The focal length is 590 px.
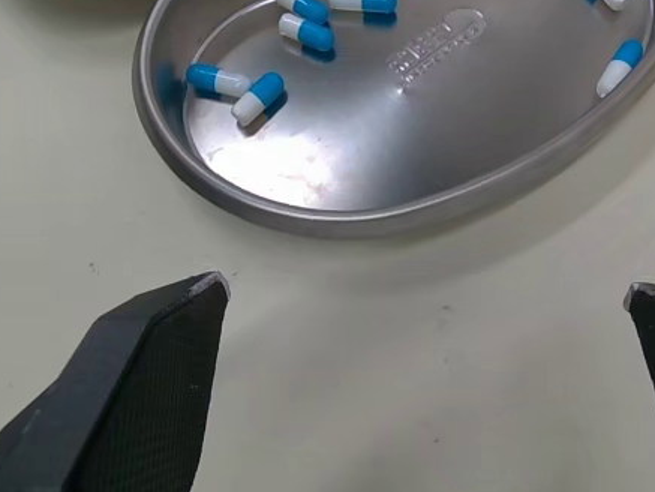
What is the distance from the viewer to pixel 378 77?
0.630 feet

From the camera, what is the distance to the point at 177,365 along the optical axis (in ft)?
0.260

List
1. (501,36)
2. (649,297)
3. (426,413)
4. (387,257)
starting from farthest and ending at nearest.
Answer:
(501,36)
(387,257)
(426,413)
(649,297)

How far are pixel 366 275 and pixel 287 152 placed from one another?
4.6cm

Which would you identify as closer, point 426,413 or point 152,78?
point 426,413

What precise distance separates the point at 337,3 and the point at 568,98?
8.3cm

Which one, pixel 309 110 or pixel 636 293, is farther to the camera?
pixel 309 110

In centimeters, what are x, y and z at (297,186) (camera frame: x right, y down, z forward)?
(-0.9, -1.7, 17.5)

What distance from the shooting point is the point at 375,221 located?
145mm

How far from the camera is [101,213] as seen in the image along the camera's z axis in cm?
18.7

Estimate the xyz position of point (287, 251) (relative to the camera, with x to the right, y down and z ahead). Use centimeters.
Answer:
(-1.2, 0.2, 17.4)

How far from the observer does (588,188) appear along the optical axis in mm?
167

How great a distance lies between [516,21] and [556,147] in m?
0.073

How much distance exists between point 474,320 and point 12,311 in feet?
0.433

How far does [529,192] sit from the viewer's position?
16.8 cm

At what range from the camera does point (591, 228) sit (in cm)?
16.2

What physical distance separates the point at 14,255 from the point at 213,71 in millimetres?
82

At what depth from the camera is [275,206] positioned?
14.8 centimetres

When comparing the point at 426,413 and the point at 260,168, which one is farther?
the point at 260,168

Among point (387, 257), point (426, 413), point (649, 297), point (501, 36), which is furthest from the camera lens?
point (501, 36)

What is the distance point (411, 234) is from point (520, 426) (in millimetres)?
61

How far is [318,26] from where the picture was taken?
7.53 inches

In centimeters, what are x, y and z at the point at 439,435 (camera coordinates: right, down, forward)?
(2.8, 4.8, 14.4)
